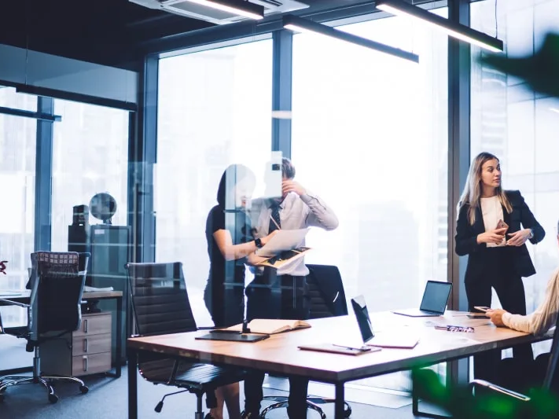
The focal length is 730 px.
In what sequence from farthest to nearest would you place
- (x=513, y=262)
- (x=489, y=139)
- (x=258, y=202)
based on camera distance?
(x=258, y=202) > (x=489, y=139) > (x=513, y=262)

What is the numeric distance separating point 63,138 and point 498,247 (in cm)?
363

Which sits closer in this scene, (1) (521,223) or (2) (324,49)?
(1) (521,223)

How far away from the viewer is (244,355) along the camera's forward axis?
252 centimetres

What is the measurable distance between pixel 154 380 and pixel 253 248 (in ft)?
7.27

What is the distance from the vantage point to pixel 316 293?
4679 millimetres

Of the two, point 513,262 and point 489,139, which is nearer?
point 513,262

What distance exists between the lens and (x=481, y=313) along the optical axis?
3.95 metres

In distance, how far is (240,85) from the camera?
6476 mm

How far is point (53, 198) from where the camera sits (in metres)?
5.95

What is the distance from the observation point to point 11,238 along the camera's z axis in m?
5.68

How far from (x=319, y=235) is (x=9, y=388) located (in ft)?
8.82

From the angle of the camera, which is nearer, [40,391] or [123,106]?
[40,391]

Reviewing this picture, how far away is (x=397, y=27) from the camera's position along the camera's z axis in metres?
5.59

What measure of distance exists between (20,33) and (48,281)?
1.98 metres

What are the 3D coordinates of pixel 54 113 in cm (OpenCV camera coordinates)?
(-185, -79, 602)

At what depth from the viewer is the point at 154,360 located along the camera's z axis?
3.81m

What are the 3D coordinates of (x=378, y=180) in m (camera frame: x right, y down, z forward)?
(0.79, -0.23, 5.77)

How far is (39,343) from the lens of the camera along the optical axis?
5341 millimetres

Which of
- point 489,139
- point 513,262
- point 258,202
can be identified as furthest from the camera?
point 258,202

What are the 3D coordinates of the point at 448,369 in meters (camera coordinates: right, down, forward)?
(0.14, 0.13, 0.58)

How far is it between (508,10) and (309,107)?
18.6 ft

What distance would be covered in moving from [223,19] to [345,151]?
58.3 inches
